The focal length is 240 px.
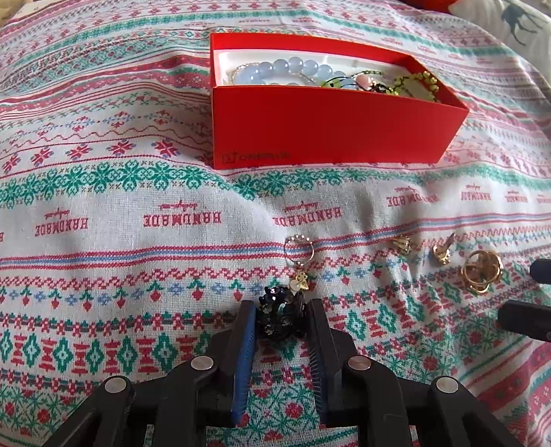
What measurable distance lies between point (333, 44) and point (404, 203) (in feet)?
0.47

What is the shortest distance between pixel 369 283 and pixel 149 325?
0.362 ft

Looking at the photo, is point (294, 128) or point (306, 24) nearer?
point (294, 128)

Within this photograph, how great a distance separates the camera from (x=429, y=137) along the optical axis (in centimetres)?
18.2

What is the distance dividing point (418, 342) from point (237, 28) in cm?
34.0

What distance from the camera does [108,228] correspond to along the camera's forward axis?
0.423 ft

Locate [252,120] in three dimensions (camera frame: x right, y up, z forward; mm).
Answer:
(-13, 56, 149)

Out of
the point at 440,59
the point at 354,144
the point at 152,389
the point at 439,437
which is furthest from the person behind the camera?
the point at 440,59

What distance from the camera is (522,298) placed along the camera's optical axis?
13.0 centimetres

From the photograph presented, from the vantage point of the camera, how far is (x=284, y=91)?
136 millimetres

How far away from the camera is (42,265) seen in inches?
4.46

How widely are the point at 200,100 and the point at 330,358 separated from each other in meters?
0.21

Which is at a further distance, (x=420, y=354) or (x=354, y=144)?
(x=354, y=144)

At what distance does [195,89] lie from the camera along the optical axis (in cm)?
21.6

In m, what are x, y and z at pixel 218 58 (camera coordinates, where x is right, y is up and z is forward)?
(-0.042, 0.120, 0.179)

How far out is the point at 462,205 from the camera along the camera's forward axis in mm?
179

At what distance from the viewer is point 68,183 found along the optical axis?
12.9 centimetres
